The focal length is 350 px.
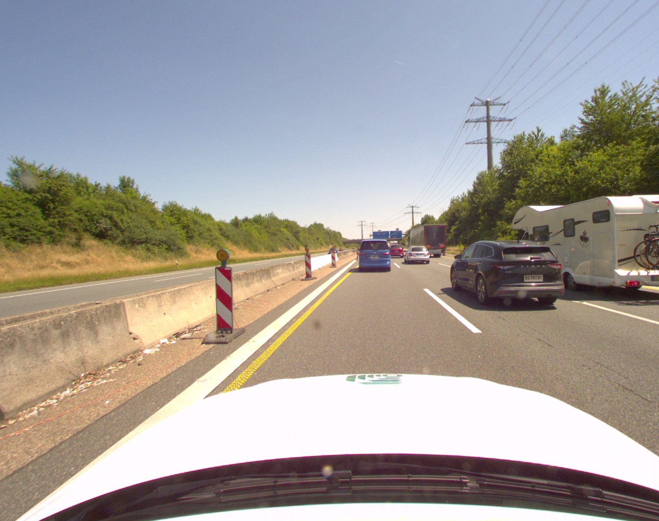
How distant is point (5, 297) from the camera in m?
18.7

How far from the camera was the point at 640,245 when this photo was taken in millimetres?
7698

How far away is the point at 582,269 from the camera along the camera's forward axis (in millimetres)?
9638

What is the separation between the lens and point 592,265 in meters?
9.13

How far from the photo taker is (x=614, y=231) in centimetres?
814

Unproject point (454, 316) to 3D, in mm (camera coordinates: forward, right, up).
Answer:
(7132, 2679, -1163)

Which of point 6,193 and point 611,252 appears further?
point 6,193

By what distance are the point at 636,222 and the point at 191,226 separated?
54794mm

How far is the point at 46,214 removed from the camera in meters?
34.1

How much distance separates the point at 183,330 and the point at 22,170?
3746 cm

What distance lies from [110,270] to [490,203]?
168 feet

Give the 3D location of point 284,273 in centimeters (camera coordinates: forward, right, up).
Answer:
(1564, -184, -51)

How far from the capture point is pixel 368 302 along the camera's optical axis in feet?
30.3

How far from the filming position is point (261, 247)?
3109 inches

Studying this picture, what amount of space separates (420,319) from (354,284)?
674 centimetres

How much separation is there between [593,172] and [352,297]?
22334 mm

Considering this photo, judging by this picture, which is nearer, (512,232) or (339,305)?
(339,305)

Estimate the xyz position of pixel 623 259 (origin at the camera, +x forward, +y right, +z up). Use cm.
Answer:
(794, 742, 1)

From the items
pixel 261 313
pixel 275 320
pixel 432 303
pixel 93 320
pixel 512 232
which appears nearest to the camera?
pixel 93 320

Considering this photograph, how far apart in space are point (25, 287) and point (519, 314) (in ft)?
88.5

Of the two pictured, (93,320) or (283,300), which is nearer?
(93,320)

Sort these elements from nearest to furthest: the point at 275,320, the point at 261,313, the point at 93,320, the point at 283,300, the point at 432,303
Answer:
1. the point at 93,320
2. the point at 275,320
3. the point at 261,313
4. the point at 432,303
5. the point at 283,300

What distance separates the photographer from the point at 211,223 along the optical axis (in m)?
70.0
